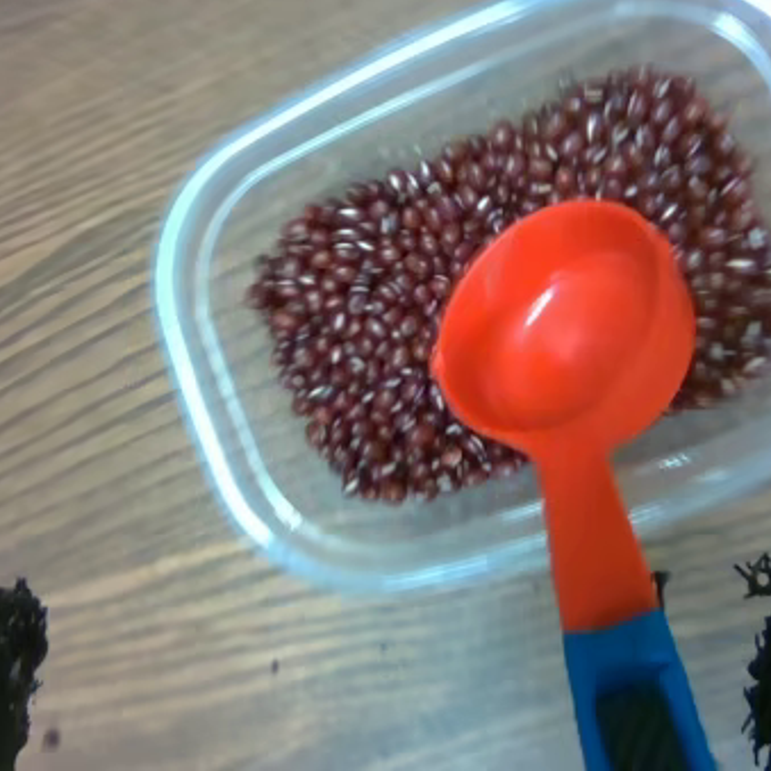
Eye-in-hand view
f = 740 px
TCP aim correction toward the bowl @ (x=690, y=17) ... right 6.3 centimetres, up 7.2 centimetres
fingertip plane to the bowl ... 11.0 centimetres
